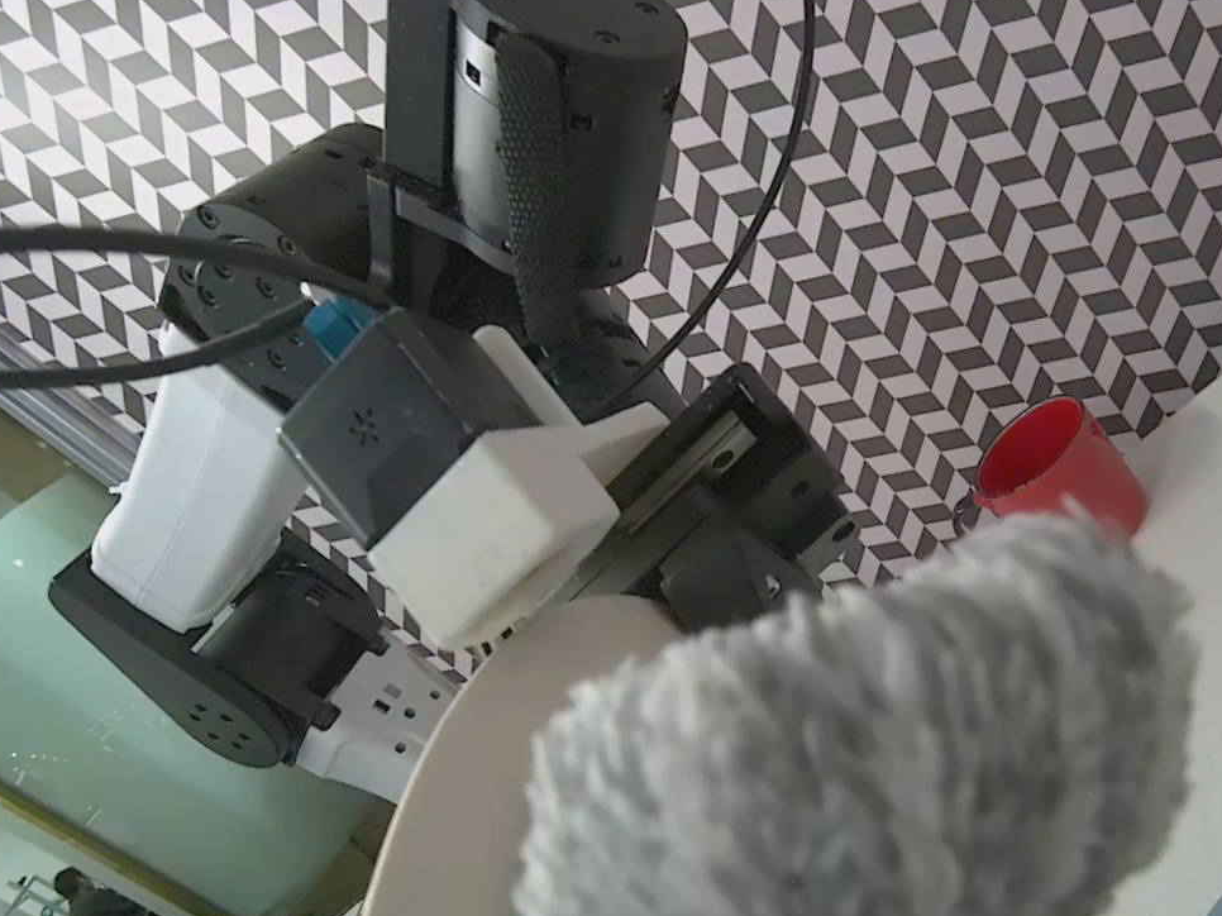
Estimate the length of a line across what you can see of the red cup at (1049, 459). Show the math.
Real size: about 10.4 cm
Edges: (990, 450), (1132, 472)
Size in pixels = sqrt((1132 - 990)^2 + (472 - 450)^2) = 144 px
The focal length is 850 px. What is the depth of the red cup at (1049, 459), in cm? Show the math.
Depth = focal length * real size / size in pixels = 850 * 10.4 / 144 = 61.4 cm
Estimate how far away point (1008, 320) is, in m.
0.644
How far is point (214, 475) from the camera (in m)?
0.320
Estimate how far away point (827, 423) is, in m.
0.696
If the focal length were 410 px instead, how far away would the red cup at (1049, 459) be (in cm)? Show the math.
Depth = focal length * real size / size in pixels = 410 * 10.4 / 144 = 29.6 cm
